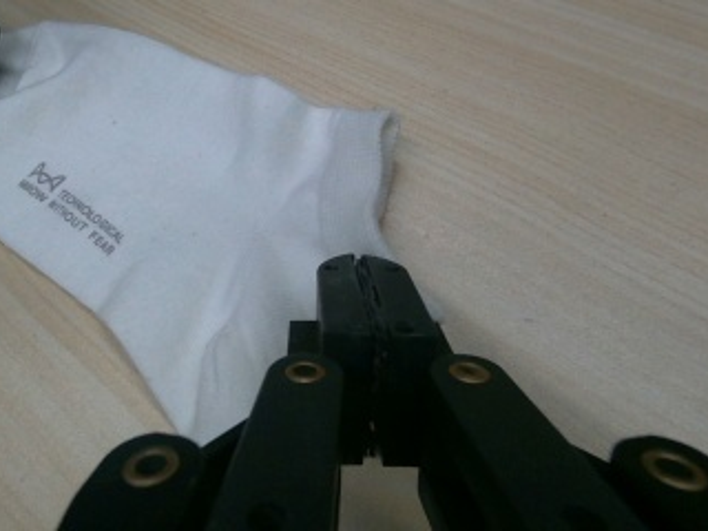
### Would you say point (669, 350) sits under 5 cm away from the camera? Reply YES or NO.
NO

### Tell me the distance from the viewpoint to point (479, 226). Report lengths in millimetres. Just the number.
123

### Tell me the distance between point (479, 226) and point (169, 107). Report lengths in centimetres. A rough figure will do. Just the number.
10

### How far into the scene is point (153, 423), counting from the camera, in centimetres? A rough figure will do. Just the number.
11

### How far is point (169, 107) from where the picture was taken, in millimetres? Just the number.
147

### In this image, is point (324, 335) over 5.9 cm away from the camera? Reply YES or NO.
YES

